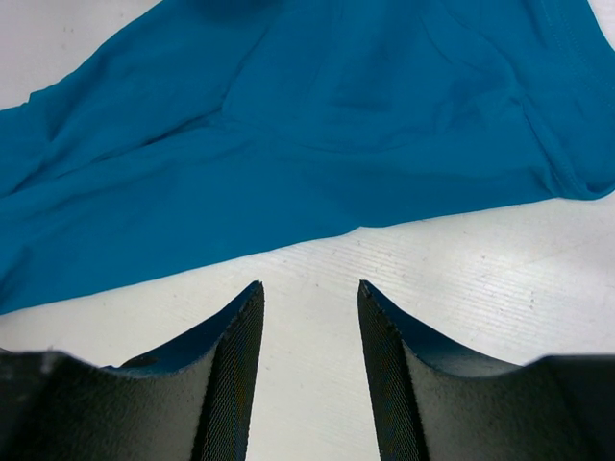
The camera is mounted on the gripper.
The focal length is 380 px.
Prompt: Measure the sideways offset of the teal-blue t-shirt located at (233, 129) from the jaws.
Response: Lining my fingers up with the teal-blue t-shirt located at (233, 129) takes a sideways move of 5.9 centimeters left.

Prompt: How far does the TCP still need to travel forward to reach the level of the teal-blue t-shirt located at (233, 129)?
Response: To be level with the teal-blue t-shirt located at (233, 129), the gripper must still advance 15.9 centimeters.

